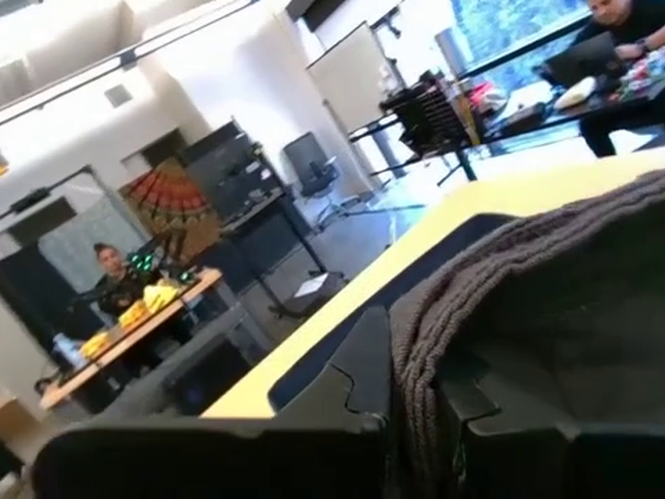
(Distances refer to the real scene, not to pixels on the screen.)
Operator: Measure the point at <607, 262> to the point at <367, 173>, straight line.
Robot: 479.0 cm
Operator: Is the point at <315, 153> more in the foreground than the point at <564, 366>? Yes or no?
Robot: no
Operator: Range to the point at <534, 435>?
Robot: 4.2 cm
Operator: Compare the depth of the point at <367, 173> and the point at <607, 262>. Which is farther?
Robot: the point at <367, 173>
